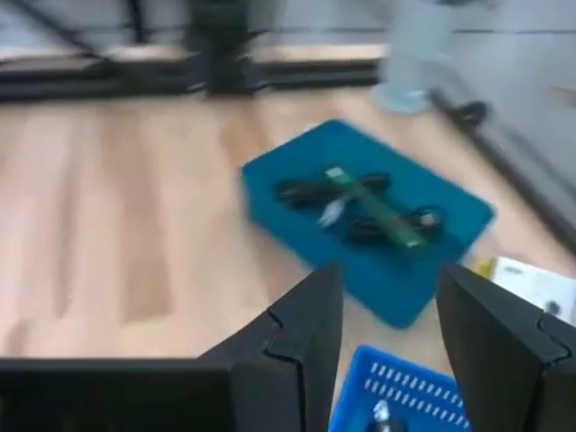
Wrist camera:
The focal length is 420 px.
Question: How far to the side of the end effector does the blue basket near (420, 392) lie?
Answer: right 4.7cm

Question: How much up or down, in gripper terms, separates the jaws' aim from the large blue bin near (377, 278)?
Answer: down 14.6cm

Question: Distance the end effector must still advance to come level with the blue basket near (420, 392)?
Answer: 17.6cm

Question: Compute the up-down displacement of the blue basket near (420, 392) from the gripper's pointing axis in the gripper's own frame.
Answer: down 21.5cm

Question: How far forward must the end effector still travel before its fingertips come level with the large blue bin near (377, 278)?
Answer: 24.6cm

